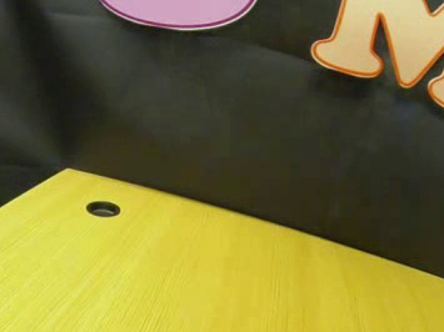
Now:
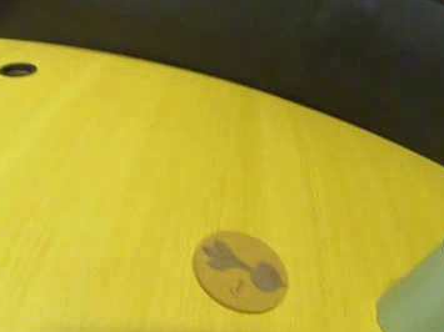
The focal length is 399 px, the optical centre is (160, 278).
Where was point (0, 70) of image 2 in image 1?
[87, 207]
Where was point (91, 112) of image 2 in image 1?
[173, 256]
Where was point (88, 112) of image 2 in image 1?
[170, 256]
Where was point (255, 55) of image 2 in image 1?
[308, 200]
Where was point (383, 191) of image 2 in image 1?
[420, 320]
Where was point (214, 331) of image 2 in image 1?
out of view
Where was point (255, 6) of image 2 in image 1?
[309, 155]
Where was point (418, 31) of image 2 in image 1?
out of view
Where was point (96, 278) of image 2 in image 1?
out of view
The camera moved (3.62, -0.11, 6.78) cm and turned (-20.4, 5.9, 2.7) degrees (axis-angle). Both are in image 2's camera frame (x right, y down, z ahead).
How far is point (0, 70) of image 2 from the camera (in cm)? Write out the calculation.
In image 1: (87, 207)
Lens distortion: too large to triangulate
Estimated depth ≈ 43.8 cm
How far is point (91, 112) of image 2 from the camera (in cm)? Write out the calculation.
In image 1: (173, 256)
Lens distortion: too large to triangulate
Estimated depth ≈ 41.2 cm
